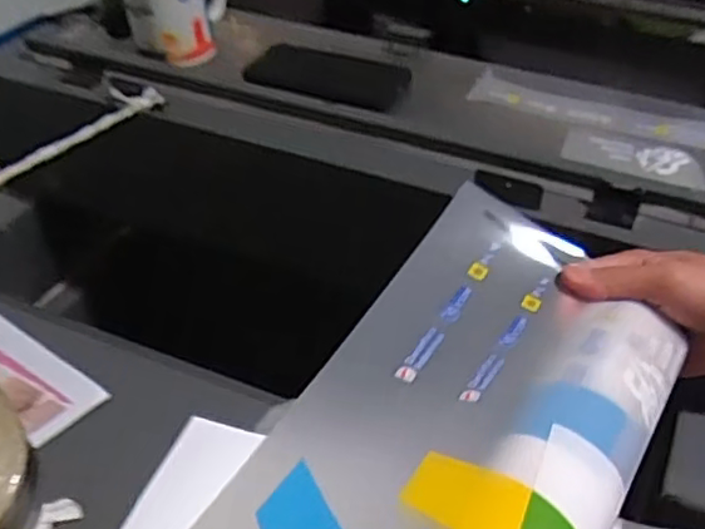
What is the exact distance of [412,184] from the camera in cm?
64.0

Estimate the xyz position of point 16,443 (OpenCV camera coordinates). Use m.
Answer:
(-0.164, 0.089, 0.370)

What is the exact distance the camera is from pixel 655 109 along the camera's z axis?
71.6cm

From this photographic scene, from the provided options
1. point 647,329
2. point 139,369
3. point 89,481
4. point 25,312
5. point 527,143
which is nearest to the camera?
point 647,329

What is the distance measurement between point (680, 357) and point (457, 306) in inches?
5.39

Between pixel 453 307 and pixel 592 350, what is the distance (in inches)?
3.36

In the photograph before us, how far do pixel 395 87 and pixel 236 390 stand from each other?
0.345 metres

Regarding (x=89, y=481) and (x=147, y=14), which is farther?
(x=147, y=14)

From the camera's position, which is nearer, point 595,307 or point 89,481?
point 595,307

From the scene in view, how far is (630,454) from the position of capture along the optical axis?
1.131ft

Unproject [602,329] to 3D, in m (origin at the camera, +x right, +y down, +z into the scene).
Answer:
(0.145, 0.037, 0.408)

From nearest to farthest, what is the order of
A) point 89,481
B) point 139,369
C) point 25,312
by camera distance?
point 89,481, point 139,369, point 25,312

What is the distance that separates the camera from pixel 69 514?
45.2 centimetres

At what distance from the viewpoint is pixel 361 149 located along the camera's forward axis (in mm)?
663

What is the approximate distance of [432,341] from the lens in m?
0.405

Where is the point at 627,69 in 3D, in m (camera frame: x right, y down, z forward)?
(0.521, -0.367, 1.360)

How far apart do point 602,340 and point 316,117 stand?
38.2cm

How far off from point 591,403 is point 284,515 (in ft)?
0.535

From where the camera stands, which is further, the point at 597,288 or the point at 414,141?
the point at 414,141

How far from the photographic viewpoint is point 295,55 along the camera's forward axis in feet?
2.452

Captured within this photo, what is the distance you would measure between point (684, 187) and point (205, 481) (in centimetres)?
45.1

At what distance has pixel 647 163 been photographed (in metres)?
0.625

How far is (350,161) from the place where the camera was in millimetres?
660
